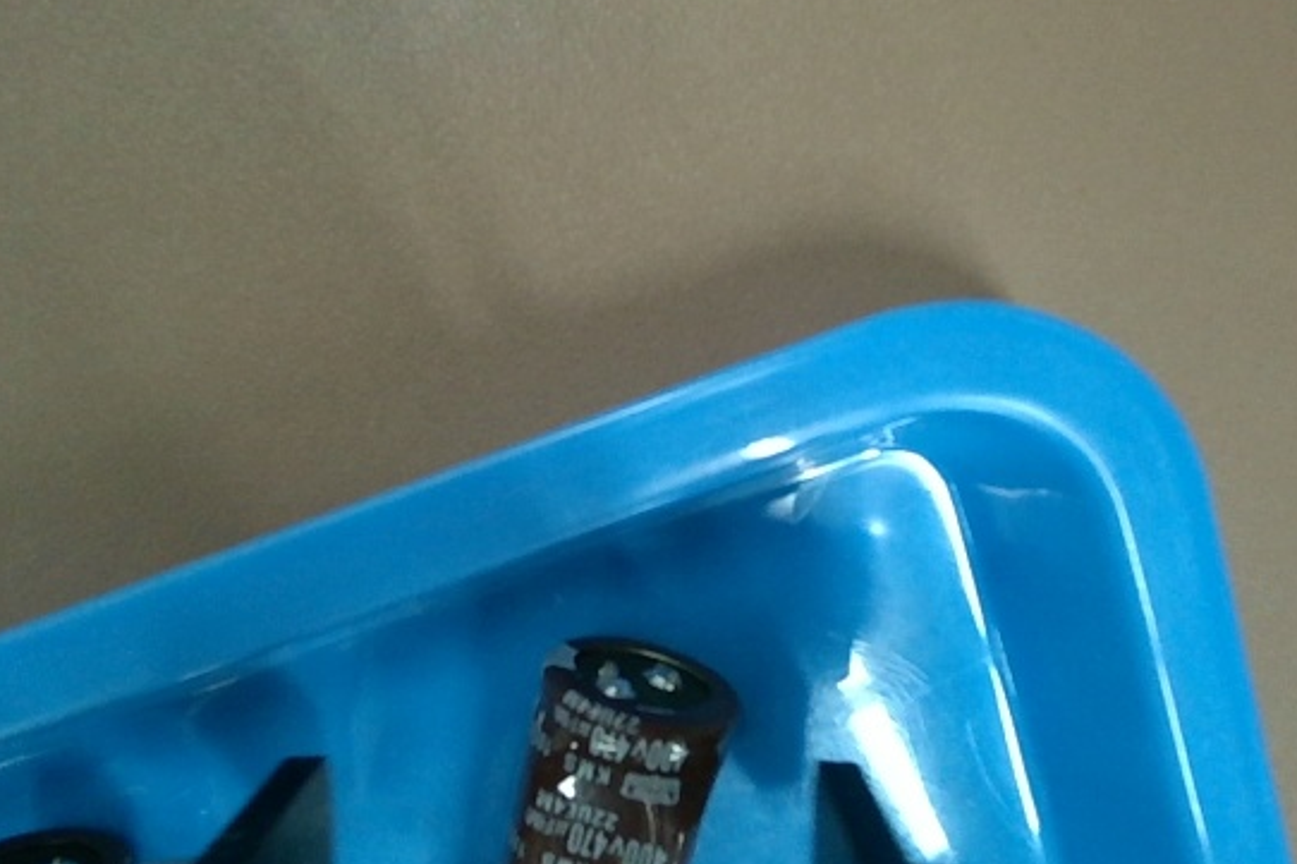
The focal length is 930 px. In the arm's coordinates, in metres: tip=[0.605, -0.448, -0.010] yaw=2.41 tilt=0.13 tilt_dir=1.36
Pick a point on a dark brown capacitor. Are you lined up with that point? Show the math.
Dark brown capacitor: at (601, 843)
Going straight down, the gripper lands at: (571, 820)
Offset right in the picture: about 0.005 m
Offset up in the picture: about 0.018 m (measured parallel to the ground, though from here the point appears below the landing spot)
Picture right, in the arm's axes = (cos(yaw), sin(yaw)) = (cos(2.41), sin(2.41)) = (-0.744, 0.668)
Picture up, in the arm's axes = (-sin(yaw), cos(yaw)) = (-0.668, -0.744)
Move = offset right * picture right + offset up * picture up = 0.005 * (-0.744, 0.668) + 0.018 * (-0.668, -0.744) = (-0.016, -0.010) m
Goal = tip + move = (0.605, -0.448) + (-0.016, -0.010) = (0.589, -0.458) m
Length of the move = sqrt((-0.016)^2 + (-0.010)^2) = 0.019 m
Lined up (within 0.02 m)? 0.019 < 0.02, so yes
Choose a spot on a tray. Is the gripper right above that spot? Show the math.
Tray: at (984, 601)
Going straight down, the gripper lands at: (571, 820)
Offset right in the picture: about 0.070 m
Offset up in the picture: about 0.040 m
Picture right, in the arm's axes = (cos(yaw), sin(yaw)) = (cos(2.41), sin(2.41)) = (-0.744, 0.668)
Picture up, in the arm's axes = (-sin(yaw), cos(yaw)) = (-0.668, -0.744)
Move = offset right * picture right + offset up * picture up = 0.070 * (-0.744, 0.668) + 0.040 * (-0.668, -0.744) = (-0.079, 0.017) m
Goal = tip + move = (0.605, -0.448) + (-0.079, 0.017) = (0.526, -0.431) m
Length of the move = sqrt((-0.079)^2 + 0.017^2) = 0.081 m
Lined up (within 0.02 m)? 0.081 >= 0.02, so no
